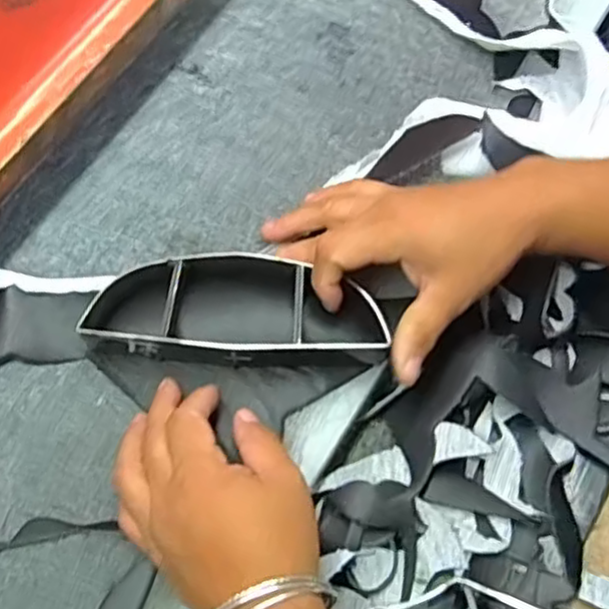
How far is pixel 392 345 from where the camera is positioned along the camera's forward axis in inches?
15.25

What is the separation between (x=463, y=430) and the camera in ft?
1.336

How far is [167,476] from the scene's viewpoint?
340 millimetres

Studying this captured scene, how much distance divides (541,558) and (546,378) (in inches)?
4.20

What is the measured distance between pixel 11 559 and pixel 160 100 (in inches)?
13.04

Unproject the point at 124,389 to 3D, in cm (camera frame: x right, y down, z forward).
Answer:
(-11.2, 5.3, 41.2)

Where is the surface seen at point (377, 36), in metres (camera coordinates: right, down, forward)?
(0.056, -0.209, 0.534)

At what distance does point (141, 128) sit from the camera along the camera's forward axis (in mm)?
493

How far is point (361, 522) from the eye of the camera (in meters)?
0.392

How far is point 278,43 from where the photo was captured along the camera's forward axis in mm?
529

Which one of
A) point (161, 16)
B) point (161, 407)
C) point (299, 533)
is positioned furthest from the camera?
point (161, 16)

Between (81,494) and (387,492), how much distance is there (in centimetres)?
17.9

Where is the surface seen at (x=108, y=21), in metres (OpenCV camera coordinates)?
(-0.130, -0.186, 0.440)

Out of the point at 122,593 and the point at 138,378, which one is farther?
the point at 138,378

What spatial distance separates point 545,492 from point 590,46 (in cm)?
32.5

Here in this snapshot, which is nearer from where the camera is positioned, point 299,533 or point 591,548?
point 299,533

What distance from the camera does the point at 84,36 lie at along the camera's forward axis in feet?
1.430

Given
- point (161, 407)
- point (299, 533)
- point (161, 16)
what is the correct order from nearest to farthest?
point (299, 533), point (161, 407), point (161, 16)

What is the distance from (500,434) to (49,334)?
0.289m

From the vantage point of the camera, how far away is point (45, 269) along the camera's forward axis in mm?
442

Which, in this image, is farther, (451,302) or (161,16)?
(161,16)

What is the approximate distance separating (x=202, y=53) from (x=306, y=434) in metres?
0.309

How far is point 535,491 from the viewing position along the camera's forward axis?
1.299 feet
